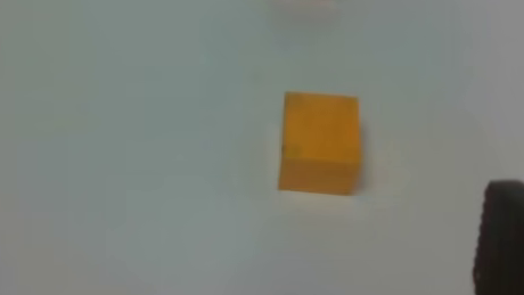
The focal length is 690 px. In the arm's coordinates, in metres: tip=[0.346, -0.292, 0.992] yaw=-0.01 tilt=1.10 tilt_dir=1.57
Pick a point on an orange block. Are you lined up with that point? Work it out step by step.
Orange block: pixel (321, 136)
Going straight down, the gripper lands: below the picture
Error right in the picture: about 0.066 m
Error up in the picture: about 0.141 m
Picture right, in the arm's axes = (cos(yaw), sin(yaw)) = (cos(-0.01), sin(-0.01)) = (1.000, -0.010)
Picture up, in the arm's axes = (-sin(yaw), cos(yaw)) = (0.010, 1.000)
Move = error right * picture right + error up * picture up = 0.066 * (1.000, -0.010) + 0.141 * (0.010, 1.000) = (0.067, 0.140) m
Target = tip + move = (0.346, -0.292) + (0.067, 0.140) = (0.413, -0.152) m
Length of the move = sqrt(0.067^2 + 0.140^2) = 0.155 m
Lined up (within 0.02 m)? 0.155 >= 0.02, so no
